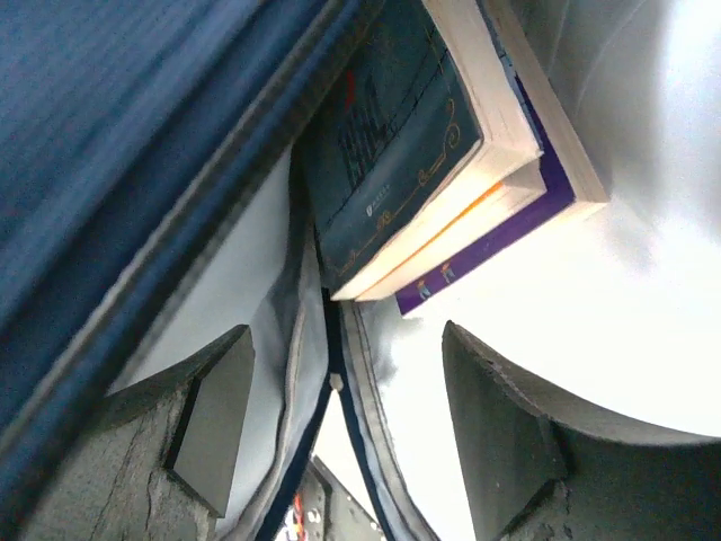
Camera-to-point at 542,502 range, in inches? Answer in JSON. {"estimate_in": 2.8}
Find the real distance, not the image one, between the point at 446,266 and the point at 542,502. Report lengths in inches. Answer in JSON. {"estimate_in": 6.2}
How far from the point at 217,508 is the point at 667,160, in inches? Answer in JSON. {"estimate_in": 7.2}
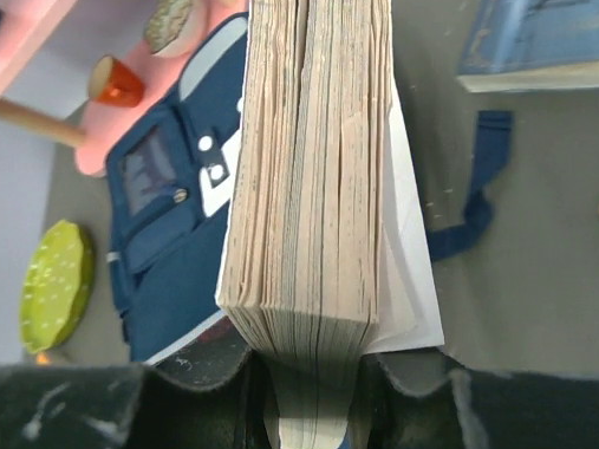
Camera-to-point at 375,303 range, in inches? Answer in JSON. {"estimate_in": 3.1}
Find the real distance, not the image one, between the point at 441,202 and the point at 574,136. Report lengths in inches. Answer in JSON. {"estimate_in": 3.8}
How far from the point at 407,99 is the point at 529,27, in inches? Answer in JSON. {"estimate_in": 4.3}
